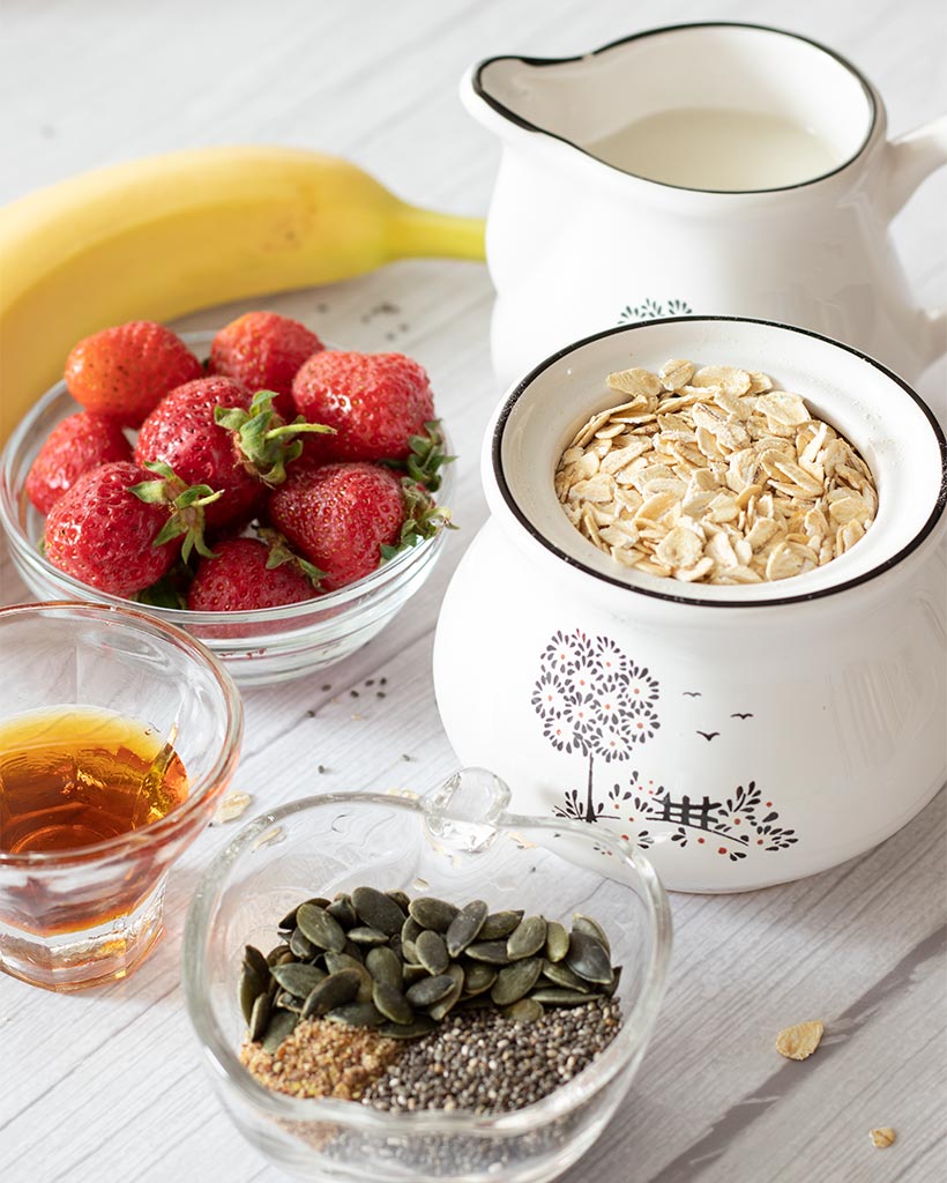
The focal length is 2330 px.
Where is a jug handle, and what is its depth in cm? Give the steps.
Position in the image: (902, 186)
Edge pixels: (914, 129), (931, 361)
Size in pixels = sqrt((931 - 914)^2 + (361 - 129)^2) = 233 px
Real size: about 4.9 cm
Distance from the camera = focal length * real size / size in pixels = 2330 * 4.9 / 233 = 49.0 cm
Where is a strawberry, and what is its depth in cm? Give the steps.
Position in the image: (220, 443)
Edge pixels: (151, 411), (284, 471)
Size in pixels = sqrt((284 - 151)^2 + (471 - 411)^2) = 146 px
Real size: about 2.9 cm
Distance from the camera = focal length * real size / size in pixels = 2330 * 2.9 / 146 = 46.3 cm
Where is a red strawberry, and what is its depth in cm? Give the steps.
Position in the image: (350, 518)
Edge pixels: (267, 510), (445, 522)
Size in pixels = sqrt((445 - 267)^2 + (522 - 510)^2) = 178 px
Real size: about 3.5 cm
Distance from the camera = focal length * real size / size in pixels = 2330 * 3.5 / 178 = 45.8 cm
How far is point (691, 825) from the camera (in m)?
0.415
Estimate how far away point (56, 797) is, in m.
0.432
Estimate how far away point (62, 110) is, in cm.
64.4
